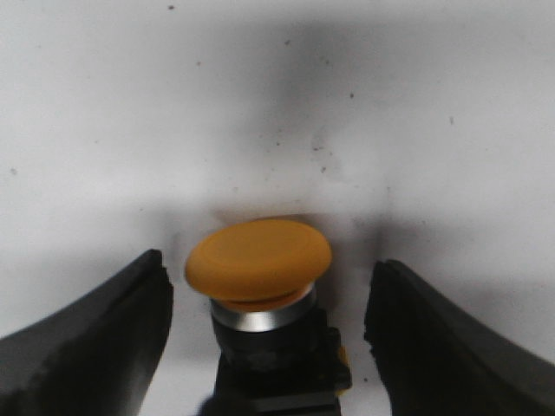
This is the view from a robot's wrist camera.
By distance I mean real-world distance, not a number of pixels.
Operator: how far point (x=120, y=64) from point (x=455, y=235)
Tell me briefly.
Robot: That's roughly 0.109 metres.
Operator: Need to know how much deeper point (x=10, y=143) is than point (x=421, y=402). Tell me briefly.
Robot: About 0.033 metres further away.
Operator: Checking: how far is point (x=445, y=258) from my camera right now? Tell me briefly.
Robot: About 0.131 metres.
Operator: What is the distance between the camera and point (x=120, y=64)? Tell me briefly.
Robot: Close to 0.118 metres.
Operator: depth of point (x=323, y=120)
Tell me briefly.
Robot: Around 0.122 metres.
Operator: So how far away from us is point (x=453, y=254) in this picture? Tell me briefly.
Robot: About 0.131 metres.
